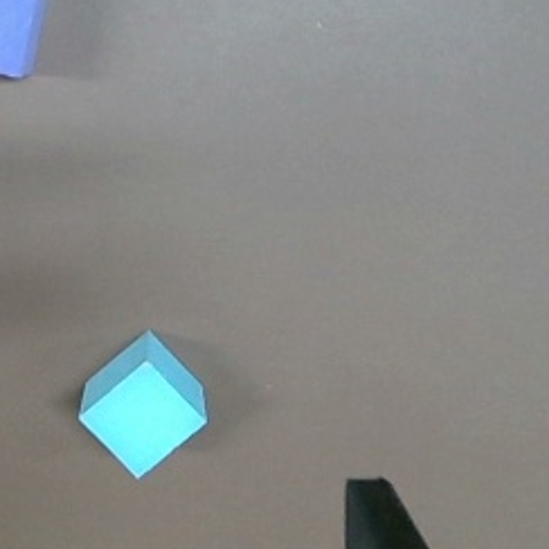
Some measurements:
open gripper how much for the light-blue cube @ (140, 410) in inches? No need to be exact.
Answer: 3
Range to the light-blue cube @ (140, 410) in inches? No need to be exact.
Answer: 22
